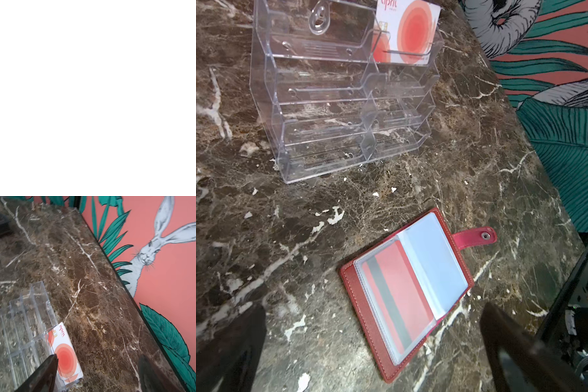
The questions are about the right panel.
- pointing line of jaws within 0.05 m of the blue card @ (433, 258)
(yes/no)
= No
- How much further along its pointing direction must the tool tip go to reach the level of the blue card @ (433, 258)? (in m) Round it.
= 0.14
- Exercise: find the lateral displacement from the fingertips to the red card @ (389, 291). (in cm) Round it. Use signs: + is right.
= +2
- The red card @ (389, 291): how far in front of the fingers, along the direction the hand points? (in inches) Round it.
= 4
